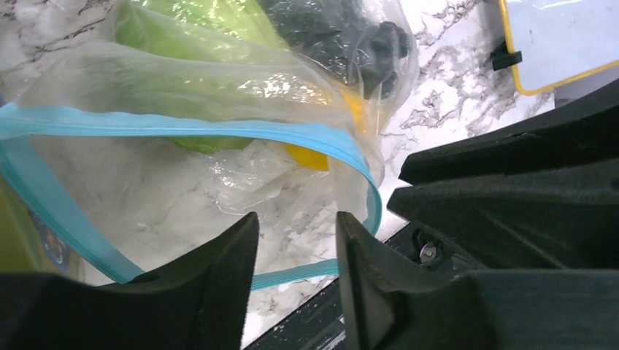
The z-distance from the camera to the spot at pixel (169, 209) is 23.3 cm.
The segment joining the spot at pixel (316, 213) and the spot at pixel (329, 34) has a length of 16.3 cm.
From where the picture was taken, the spot at pixel (357, 104) is about 21.3 cm away.
The spot at pixel (316, 213) has a depth from the camera of 30.3 cm.
From where the picture was taken, the spot at pixel (179, 192) is about 23.4 cm away.
Measured point to point, the spot at pixel (179, 192) and the spot at pixel (567, 216) are 22.5 cm apart.
The spot at pixel (517, 196) lies at roughly 10.8 cm from the camera.
